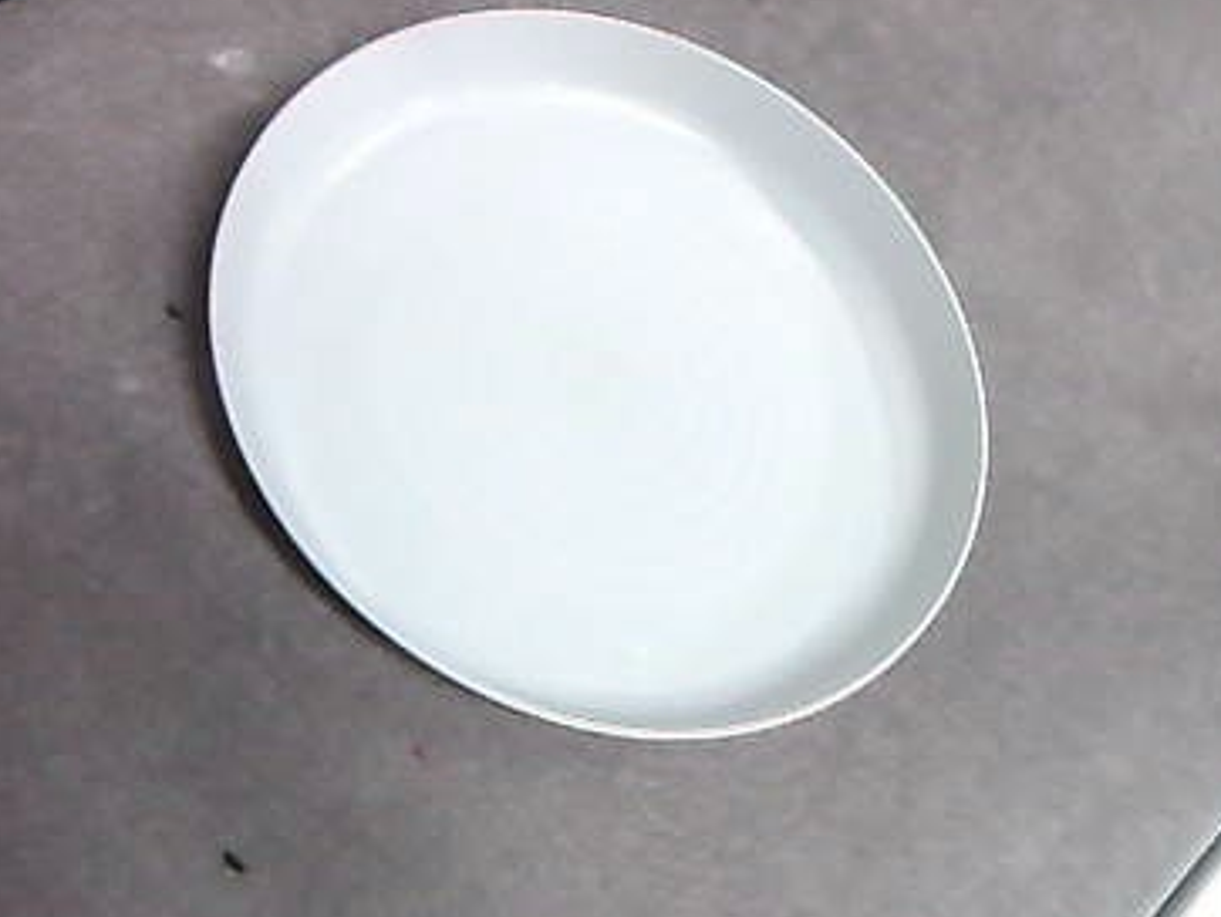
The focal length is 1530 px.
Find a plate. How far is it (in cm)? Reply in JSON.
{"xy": [915, 423], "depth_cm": 39.8}
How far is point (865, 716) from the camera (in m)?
0.37
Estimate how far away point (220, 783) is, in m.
0.31
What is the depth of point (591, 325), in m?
0.37
